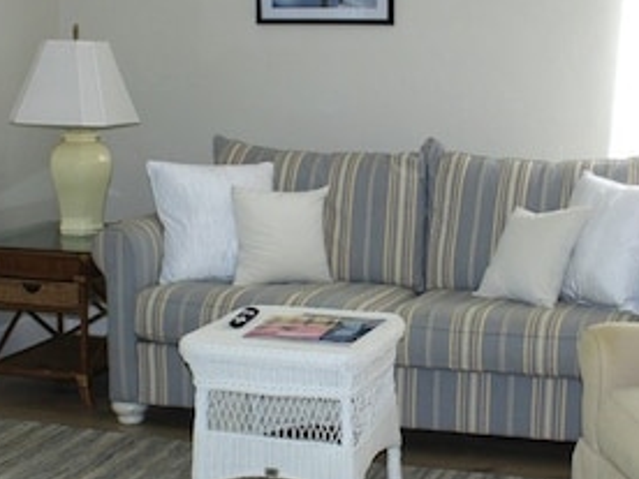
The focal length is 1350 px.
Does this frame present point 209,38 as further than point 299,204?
Yes

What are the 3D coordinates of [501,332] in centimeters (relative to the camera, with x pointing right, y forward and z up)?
(56, 412, -28)

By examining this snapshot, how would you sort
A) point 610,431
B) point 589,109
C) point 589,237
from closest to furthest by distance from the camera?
1. point 610,431
2. point 589,237
3. point 589,109

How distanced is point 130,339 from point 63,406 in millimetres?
505

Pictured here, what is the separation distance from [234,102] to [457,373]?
1.84m

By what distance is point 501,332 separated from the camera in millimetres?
4124

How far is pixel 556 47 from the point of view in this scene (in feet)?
16.6

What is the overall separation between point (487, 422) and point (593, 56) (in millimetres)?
1564

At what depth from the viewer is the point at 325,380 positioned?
3.53 m

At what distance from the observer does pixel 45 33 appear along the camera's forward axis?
18.6 feet

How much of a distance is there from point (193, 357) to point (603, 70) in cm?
217

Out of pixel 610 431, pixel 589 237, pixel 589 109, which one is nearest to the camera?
pixel 610 431

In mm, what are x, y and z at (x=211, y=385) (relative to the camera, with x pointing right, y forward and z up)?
(-285, 3643, -388)

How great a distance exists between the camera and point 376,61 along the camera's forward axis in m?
5.33

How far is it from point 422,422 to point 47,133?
2.31 metres

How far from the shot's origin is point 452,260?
15.3 ft

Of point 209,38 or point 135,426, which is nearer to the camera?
point 135,426

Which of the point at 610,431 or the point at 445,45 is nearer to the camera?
the point at 610,431

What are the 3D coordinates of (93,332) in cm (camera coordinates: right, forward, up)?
(-96, 586, -39)

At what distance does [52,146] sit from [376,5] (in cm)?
154

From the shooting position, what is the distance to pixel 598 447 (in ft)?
11.0

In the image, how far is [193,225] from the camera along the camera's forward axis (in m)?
4.67

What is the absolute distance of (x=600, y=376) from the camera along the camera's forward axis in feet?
10.9
